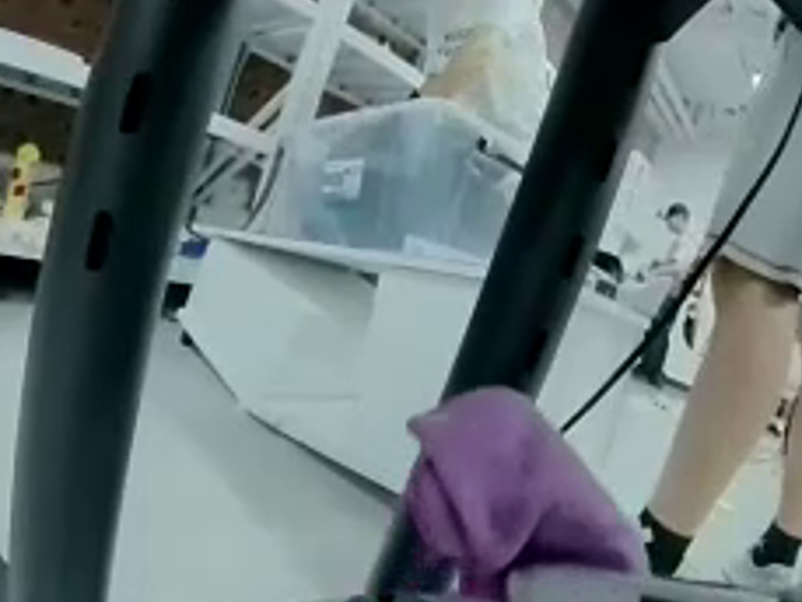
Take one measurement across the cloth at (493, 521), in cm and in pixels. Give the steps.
Actual size ~ 7.0 cm
Edges: (436, 567), (576, 455)
Size in pixels = sqrt((576 - 436)**2 + (567 - 455)**2) = 179 px
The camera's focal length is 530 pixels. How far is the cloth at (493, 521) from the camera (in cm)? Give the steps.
Depth = focal length * actual size / size in pixels = 530 * 7.0 / 179 = 20.7 cm
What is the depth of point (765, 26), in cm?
290.4
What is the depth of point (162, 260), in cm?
19.6
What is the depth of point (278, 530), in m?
0.688
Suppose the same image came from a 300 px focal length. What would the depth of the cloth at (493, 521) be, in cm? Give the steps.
Depth = focal length * actual size / size in pixels = 300 * 7.0 / 179 = 11.7 cm
